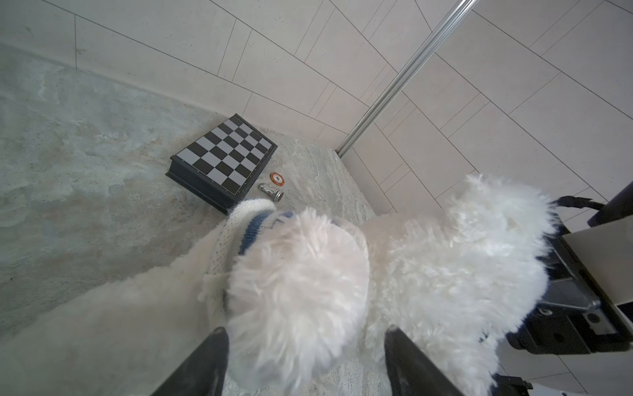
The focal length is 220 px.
Query: Find the depth of point column 191, row 187. Tell me briefly.
Result: Around 384 millimetres.
Query: Out of the black-and-white chessboard at column 224, row 156 and point column 79, row 169, which is closer in? Tell me briefly.
Result: Point column 79, row 169, by the look of it.
Query: Would you say the fluffy paw at column 294, row 280 or point column 283, row 15 is farther from the camera? Answer in a sentence.
Result: Point column 283, row 15 is further away.
Query: camera to point column 220, row 103 distance pls
Answer in a sentence.
Result: It's roughly 584 millimetres from the lens.
Query: From the camera's point of view, is point column 413, row 73 or point column 545, row 141 farther away? Answer in a sentence.
Result: Point column 413, row 73 is the farther one.
Query: What's the camera's distance to point column 567, row 76? Answer in a sentence.
Result: It's 527 millimetres away.
